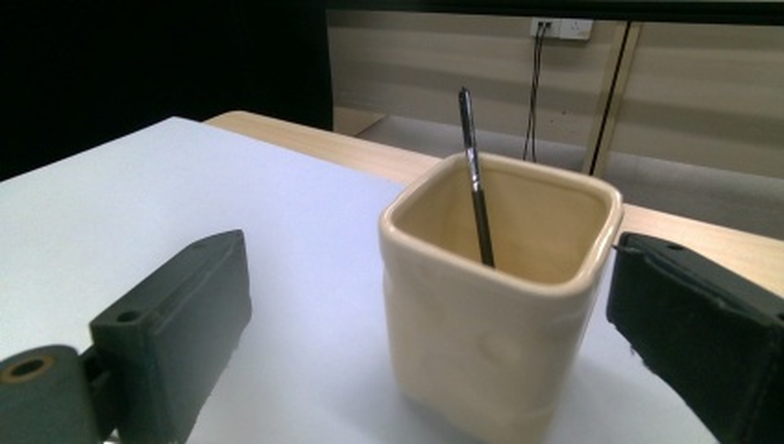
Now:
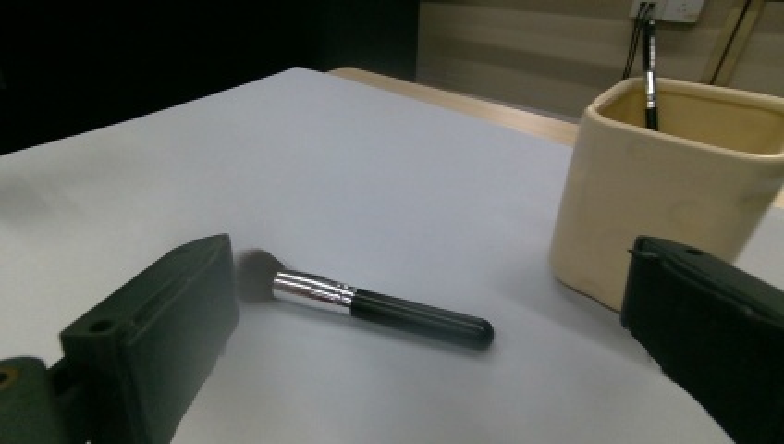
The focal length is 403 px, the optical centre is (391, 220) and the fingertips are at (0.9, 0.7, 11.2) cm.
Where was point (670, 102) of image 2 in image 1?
[497, 181]
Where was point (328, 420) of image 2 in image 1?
out of view
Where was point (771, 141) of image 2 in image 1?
[595, 228]
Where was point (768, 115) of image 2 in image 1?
[587, 199]
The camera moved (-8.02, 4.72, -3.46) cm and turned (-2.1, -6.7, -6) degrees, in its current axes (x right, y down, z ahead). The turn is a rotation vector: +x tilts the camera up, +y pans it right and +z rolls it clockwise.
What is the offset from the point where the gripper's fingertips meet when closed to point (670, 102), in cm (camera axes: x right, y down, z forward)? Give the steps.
Match in image 1: (497, 181)
Lens distortion: small
Without the rotation = (497, 181) rotated by (2.1, 6.7, 6) degrees = (554, 179)
Parallax in x = 554 − 670 = -116 px
Pixels from centre = 554 − 391 = 163 px
Depth = (focal length × move right − pixels from centre × move ahead) ÷ parallax = (403 × (-8.02) − 163 × (-3.46)) ÷ (-116) = (-3232.06 − (-563.98)) ÷ (-116) = -2668.08 ÷ (-116) = 23.0 cm
Right of the camera ≈ 16.1 cm
Down from the camera ≈ -6.8 cm
From the fingertips = (right, down, depth) − fingertips = (16.1, -6.8, 23.0) − (0.9, 0.7, 11.2) = (15.2, -7.5, 11.8) cm
Between the fingers? no
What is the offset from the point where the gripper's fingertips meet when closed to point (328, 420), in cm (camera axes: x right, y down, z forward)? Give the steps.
Match in image 1: out of view, so can't triangulate
Depth ≈ 18.9 cm
Right of the camera = (x − centre x) × depth ÷ focal length = (328 − 391) × 18.9 ÷ 403 = -3.0 cm
Down from the camera = (y − centre y) × depth ÷ focal length = (420 − 220) × 18.9 ÷ 403 = 9.4 cm
From the fingertips = (right, down, depth) − fingertips = (-3.0, 9.4, 18.9) − (0.9, 0.7, 11.2) = (-3.9, 8.7, 7.7) cm
Between the fingers? no
